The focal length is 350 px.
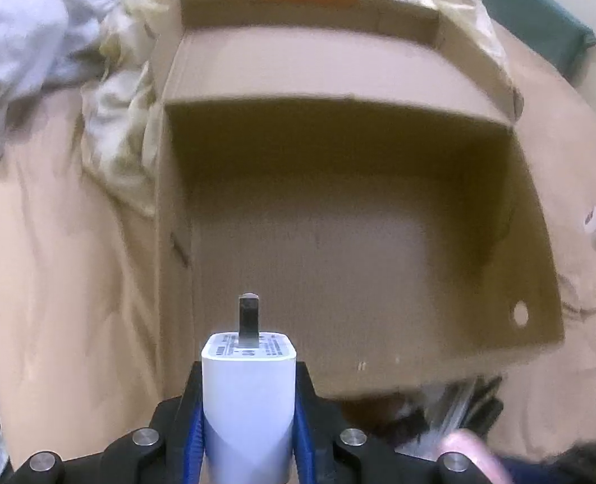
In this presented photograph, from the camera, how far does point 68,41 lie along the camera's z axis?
1.214 ft

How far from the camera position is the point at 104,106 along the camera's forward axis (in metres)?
0.31

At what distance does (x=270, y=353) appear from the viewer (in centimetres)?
9.2

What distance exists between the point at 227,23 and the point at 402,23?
7.61 inches

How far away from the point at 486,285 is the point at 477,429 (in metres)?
0.13

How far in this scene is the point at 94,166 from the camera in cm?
30.2

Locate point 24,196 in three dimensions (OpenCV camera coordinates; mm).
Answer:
(-295, -61, 291)

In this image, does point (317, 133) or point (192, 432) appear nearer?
point (192, 432)

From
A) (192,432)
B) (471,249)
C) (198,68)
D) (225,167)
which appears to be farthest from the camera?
(471,249)

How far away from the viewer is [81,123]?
35.3 cm

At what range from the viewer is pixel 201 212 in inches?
11.38

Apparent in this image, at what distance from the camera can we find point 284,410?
85 millimetres

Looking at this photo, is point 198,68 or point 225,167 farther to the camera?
point 225,167

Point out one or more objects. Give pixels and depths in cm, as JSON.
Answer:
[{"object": "bed", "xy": [72, 349], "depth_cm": 22.8}, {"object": "white charger", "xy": [249, 420], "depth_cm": 8.1}, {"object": "cardboard box", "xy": [364, 236], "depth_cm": 30.5}]

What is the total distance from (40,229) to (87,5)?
38.8 cm

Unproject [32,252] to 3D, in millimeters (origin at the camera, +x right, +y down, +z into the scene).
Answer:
(-254, 3, 262)

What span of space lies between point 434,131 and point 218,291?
0.715ft

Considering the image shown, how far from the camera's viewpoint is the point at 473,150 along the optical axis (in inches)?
11.08
